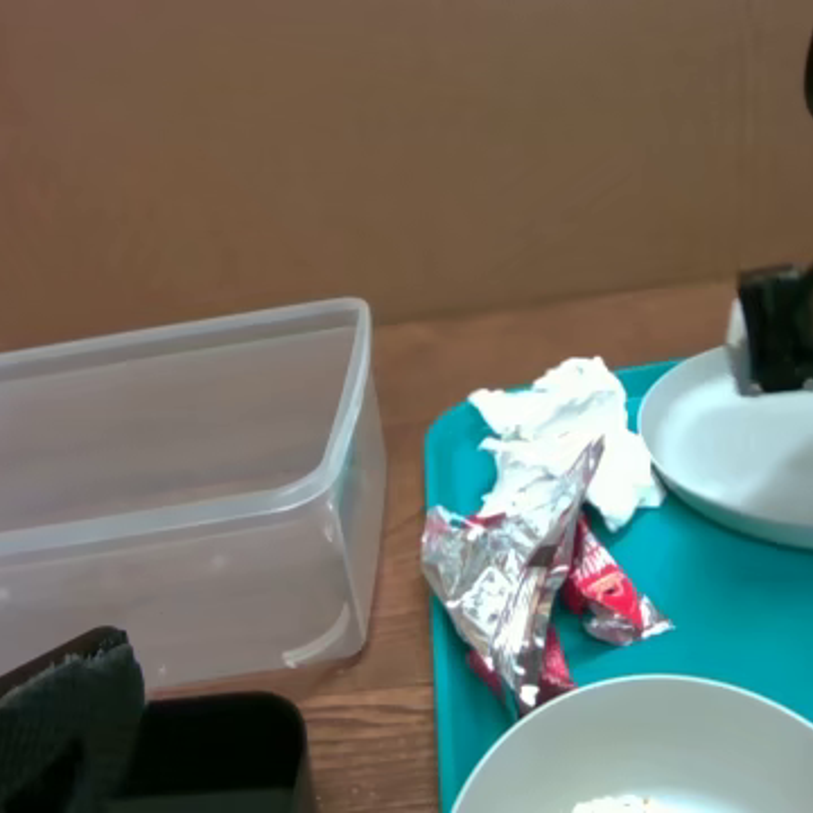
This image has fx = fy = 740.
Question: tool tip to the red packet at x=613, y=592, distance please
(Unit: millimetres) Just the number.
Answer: 216

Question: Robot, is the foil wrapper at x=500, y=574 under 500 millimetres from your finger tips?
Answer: yes

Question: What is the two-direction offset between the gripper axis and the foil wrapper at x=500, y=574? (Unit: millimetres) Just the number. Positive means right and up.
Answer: (4, -111)

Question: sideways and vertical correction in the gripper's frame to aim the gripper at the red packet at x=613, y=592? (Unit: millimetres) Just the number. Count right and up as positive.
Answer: (51, -128)

